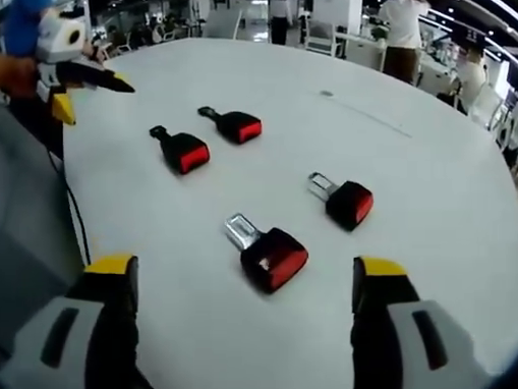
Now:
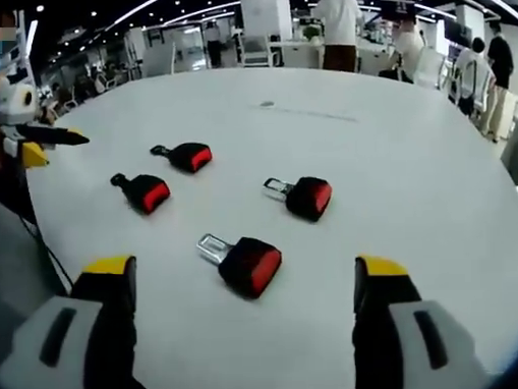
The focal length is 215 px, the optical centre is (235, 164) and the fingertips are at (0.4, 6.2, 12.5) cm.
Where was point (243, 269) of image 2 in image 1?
[266, 261]
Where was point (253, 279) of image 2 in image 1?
[273, 275]
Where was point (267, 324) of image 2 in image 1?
[276, 323]
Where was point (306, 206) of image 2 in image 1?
[346, 213]
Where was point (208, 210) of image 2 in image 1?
[245, 186]
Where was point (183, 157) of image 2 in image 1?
[231, 125]
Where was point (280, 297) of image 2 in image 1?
[296, 299]
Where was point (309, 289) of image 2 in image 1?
[324, 299]
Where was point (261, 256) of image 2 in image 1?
[287, 252]
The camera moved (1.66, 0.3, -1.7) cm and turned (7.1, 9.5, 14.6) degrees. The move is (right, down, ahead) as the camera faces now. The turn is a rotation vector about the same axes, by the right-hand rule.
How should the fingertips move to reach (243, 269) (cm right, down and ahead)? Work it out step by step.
In image 1: (266, 261)
Lens distortion: too large to triangulate
Depth by eye ≈ 17.8 cm
Right of the camera ≈ 0.7 cm
Down from the camera ≈ 9.5 cm
Offset = (right, down, depth) − fingertips = (0.7, 9.5, 17.8) − (0.4, 6.2, 12.5) = (0.3, 3.3, 5.3) cm
Between the fingers? no
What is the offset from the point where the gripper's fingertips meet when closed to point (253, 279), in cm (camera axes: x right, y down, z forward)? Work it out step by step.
In image 1: (273, 275)
Lens distortion: too large to triangulate
Depth by eye ≈ 17.0 cm
Right of the camera ≈ 1.6 cm
Down from the camera ≈ 10.2 cm
Offset = (right, down, depth) − fingertips = (1.6, 10.2, 17.0) − (0.4, 6.2, 12.5) = (1.2, 4.0, 4.5) cm
Between the fingers? no
